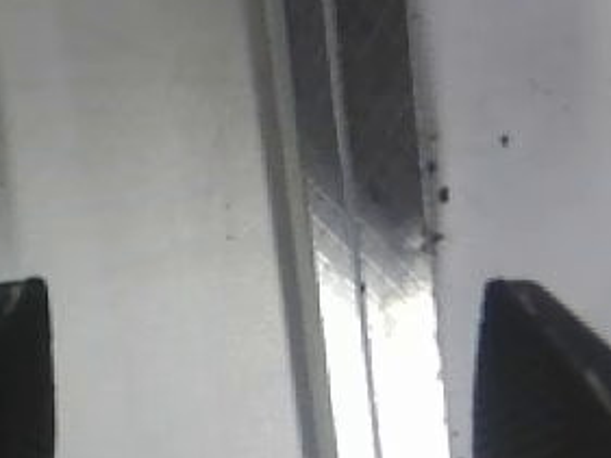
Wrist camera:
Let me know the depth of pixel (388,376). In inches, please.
5.8 inches
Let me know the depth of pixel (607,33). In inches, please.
5.3 inches
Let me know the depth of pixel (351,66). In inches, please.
5.1 inches
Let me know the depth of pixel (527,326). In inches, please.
4.2 inches
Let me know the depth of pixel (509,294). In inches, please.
4.5 inches
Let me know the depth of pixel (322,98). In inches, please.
5.2 inches
